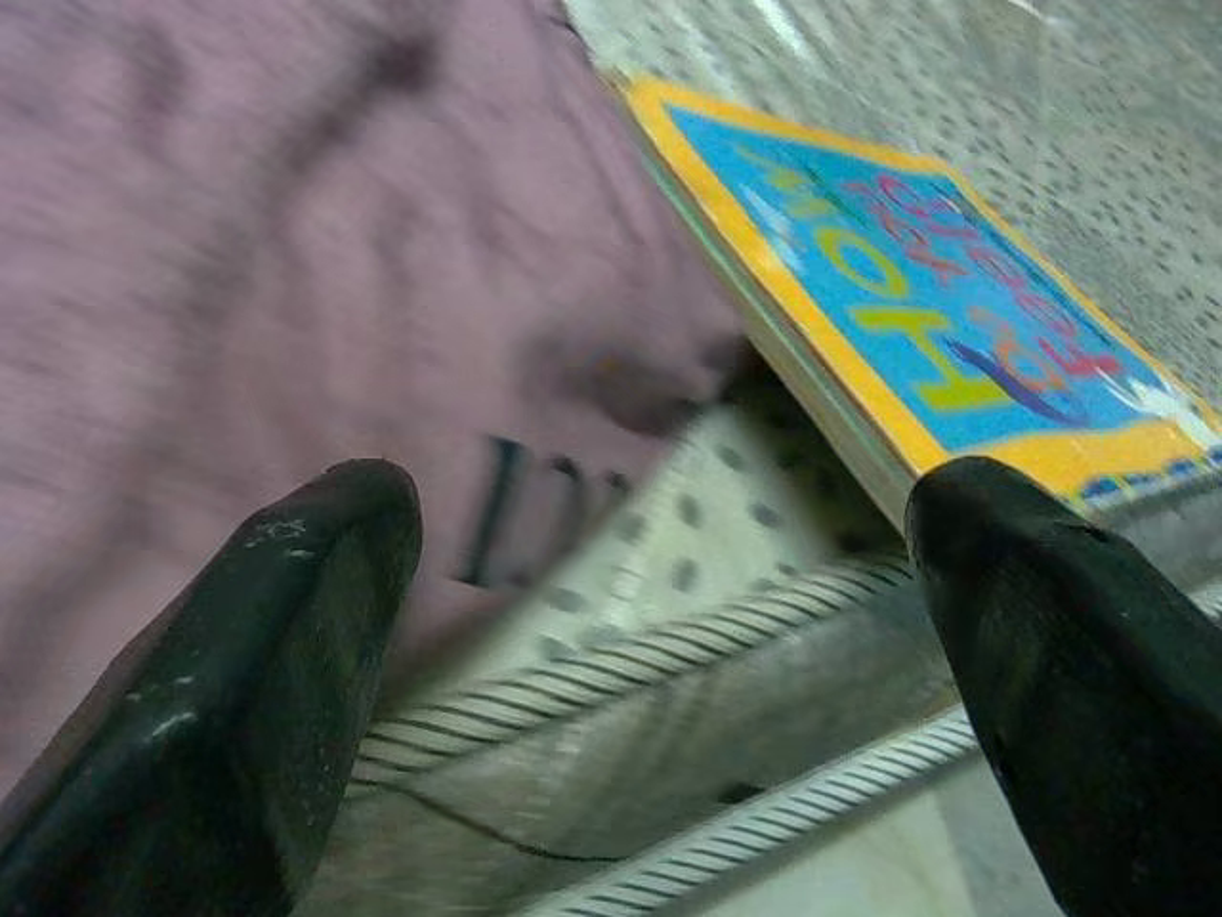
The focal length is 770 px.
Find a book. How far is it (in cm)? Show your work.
Pixel: (919, 325)
Edge pixels: (639, 81), (1096, 506)
Apparent size = √((1096 − 639)² + (506 − 81)²) = 624 px
True size ≈ 17.3 cm
Depth = focal length × true size ÷ apparent size = 770 × 17.3 ÷ 624 = 21.3 cm
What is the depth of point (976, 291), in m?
0.238
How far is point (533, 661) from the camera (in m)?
0.134
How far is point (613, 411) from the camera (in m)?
0.162
